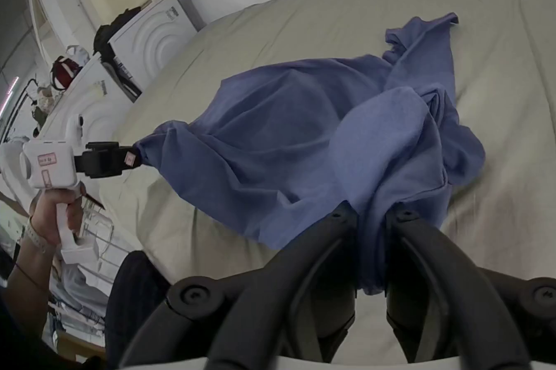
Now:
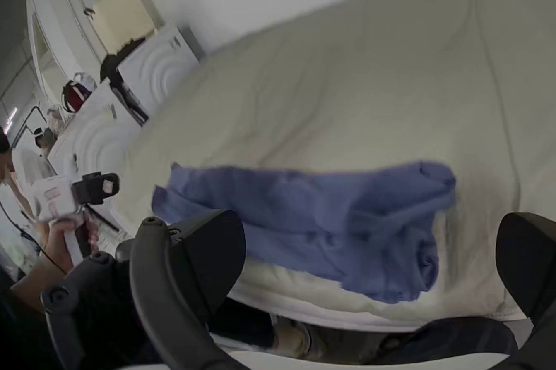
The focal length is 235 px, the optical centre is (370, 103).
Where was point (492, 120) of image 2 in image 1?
[547, 170]
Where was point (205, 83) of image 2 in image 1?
[199, 61]
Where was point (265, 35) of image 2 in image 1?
[269, 11]
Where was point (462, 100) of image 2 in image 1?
[513, 136]
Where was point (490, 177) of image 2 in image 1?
[539, 248]
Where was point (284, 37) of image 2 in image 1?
[289, 15]
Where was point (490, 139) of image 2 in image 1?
[544, 195]
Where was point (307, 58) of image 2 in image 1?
[314, 45]
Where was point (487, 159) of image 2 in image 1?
[538, 223]
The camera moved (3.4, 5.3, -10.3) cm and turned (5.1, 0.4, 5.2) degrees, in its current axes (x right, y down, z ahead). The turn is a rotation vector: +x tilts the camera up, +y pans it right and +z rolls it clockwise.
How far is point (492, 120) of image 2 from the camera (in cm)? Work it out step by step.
Same point in image 1: (547, 170)
Lens distortion: too large to triangulate
Depth ≈ 31.5 cm
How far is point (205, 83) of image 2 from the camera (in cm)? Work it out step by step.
Same point in image 1: (199, 61)
Lens distortion: too large to triangulate
Depth ≈ 85.6 cm
